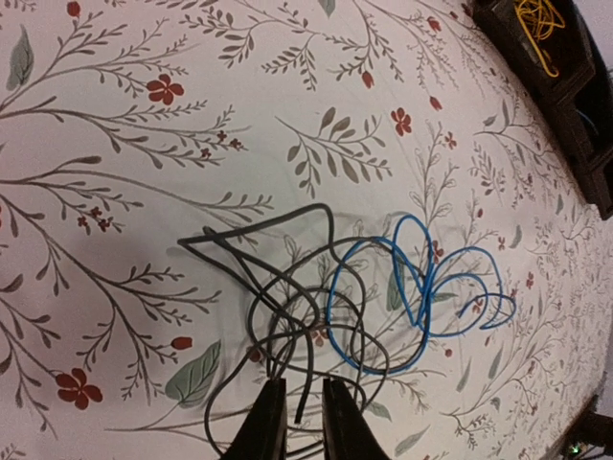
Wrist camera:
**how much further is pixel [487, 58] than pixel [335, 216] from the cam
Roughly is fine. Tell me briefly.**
It's 3 in farther away.

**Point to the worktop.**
[144, 193]

